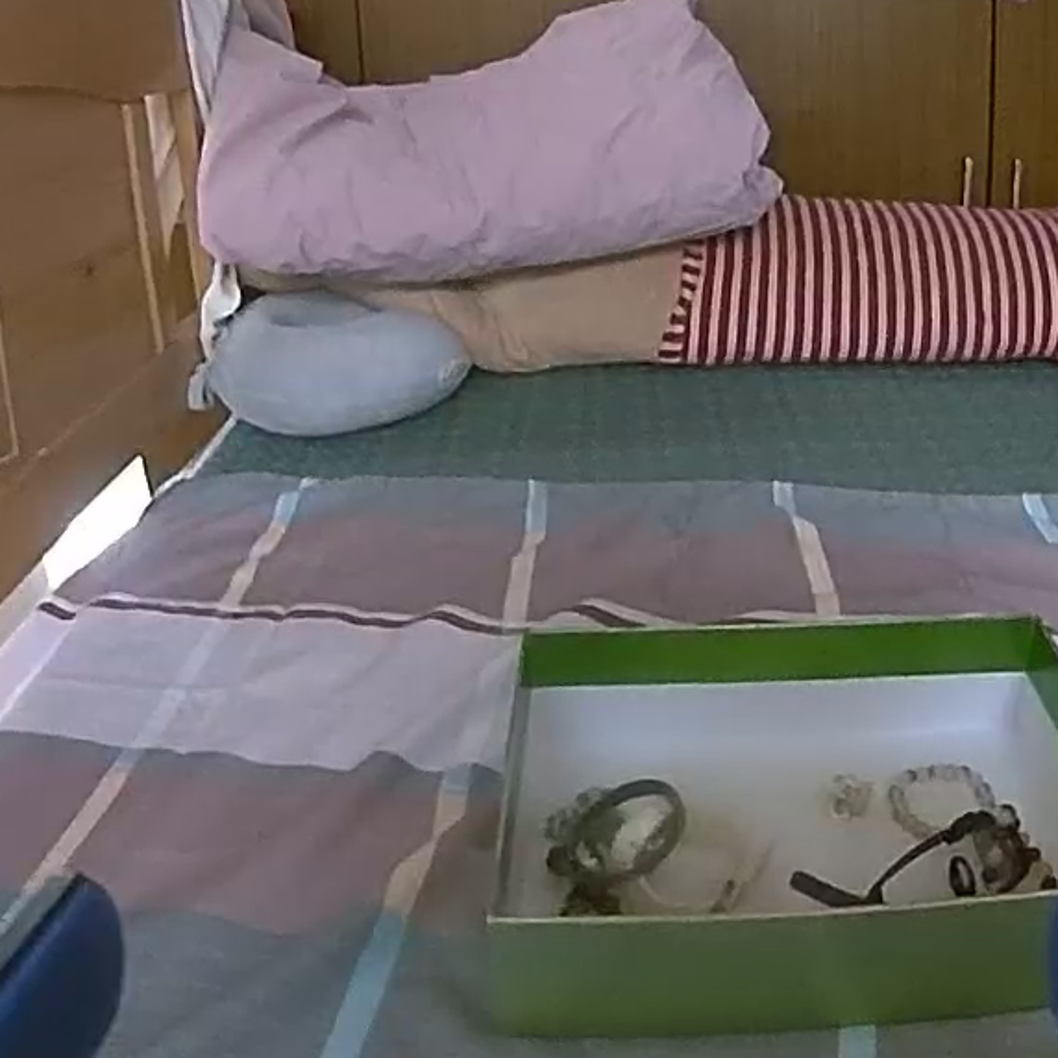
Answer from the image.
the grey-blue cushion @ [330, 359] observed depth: 993 millimetres.
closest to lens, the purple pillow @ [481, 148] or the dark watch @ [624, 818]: The dark watch.
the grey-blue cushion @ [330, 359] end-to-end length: 239 millimetres.
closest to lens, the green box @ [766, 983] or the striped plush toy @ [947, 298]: The green box.
